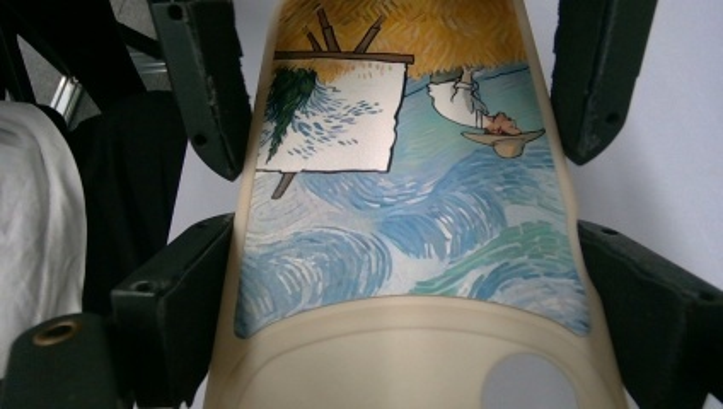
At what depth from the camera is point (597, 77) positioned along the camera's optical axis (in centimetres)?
7.6

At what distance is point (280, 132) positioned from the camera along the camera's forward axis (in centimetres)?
8.3

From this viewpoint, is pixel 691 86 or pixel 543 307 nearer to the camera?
pixel 543 307

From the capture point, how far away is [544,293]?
0.213 ft

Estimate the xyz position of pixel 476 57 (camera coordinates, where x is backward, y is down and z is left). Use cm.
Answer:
(-8.8, -3.5, -2.8)

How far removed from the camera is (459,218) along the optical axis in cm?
7.0

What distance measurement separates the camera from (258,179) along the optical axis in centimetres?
7.8

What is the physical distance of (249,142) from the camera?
0.285 feet

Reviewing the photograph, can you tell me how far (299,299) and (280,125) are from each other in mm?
40

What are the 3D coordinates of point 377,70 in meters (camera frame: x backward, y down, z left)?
(-0.089, -0.032, -0.004)

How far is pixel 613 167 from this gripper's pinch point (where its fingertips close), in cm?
15.4

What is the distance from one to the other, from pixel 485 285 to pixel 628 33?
5.8 cm

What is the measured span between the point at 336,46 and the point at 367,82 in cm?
1.4

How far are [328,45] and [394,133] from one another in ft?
0.104

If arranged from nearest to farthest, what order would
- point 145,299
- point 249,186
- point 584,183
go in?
point 145,299
point 249,186
point 584,183

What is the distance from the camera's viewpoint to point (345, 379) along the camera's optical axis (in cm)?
6.1

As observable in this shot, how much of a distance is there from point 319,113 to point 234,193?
0.441ft

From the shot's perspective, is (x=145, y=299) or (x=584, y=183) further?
(x=584, y=183)

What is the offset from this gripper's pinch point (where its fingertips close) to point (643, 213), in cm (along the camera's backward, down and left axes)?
(-7.2, -0.2, -13.3)

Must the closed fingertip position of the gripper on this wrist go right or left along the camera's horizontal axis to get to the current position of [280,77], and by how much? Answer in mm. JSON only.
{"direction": "left", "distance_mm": 28}

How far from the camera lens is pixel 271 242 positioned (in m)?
0.071

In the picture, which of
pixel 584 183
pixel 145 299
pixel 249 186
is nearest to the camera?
pixel 145 299

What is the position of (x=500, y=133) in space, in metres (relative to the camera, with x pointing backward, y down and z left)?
(-0.079, -0.015, -0.030)

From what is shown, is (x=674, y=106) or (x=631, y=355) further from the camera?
(x=674, y=106)

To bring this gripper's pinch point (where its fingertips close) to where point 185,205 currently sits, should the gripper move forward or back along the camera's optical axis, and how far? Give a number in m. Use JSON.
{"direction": "forward", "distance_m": 0.091}

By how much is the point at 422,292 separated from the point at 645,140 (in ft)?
0.679

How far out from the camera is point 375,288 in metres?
0.065
